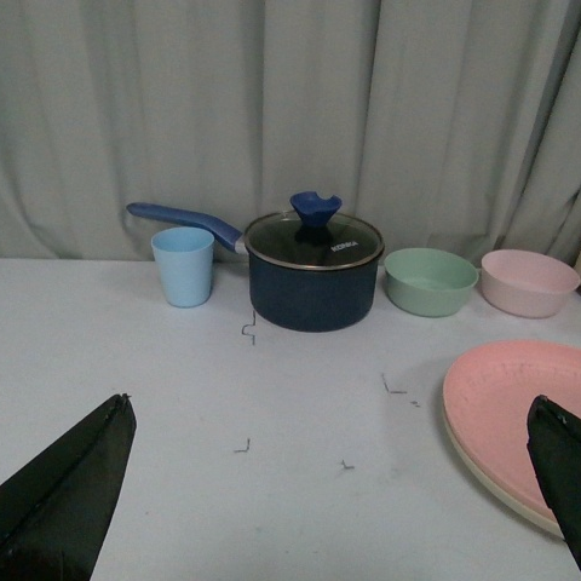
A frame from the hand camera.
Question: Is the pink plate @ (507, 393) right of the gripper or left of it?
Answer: That's right.

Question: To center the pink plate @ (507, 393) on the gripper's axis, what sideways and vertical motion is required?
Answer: You'd move 21.6 cm right and 24.5 cm down.

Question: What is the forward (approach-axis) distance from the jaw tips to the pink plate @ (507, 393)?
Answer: Around 28.0 cm forward.

